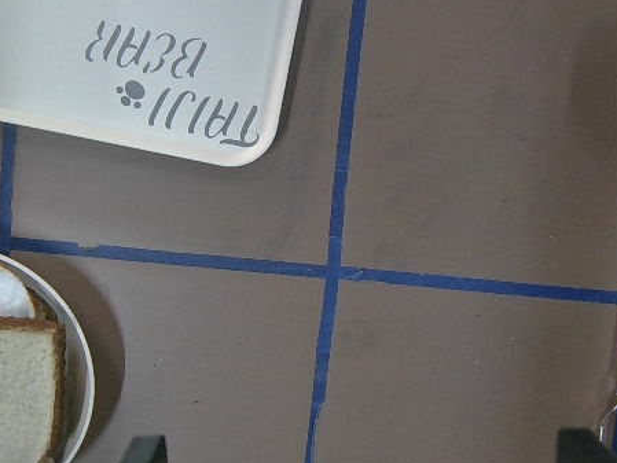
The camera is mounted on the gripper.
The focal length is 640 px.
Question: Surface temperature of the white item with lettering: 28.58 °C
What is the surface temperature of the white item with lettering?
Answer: 28.58 °C

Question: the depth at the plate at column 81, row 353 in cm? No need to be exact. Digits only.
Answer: 48

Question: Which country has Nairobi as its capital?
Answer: Kenya

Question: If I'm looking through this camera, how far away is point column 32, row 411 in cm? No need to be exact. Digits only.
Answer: 45

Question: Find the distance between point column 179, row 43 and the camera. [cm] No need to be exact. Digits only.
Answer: 46

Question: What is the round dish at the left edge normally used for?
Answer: Holding or serving food

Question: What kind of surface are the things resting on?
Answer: They are on a flat brown surface marked with crossing lines of blue tape.

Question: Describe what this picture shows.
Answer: A white tray with upside-down lettering and a paw print sits at the top left, with a round dish of bread below it, on a brown surface divided by blue tape.

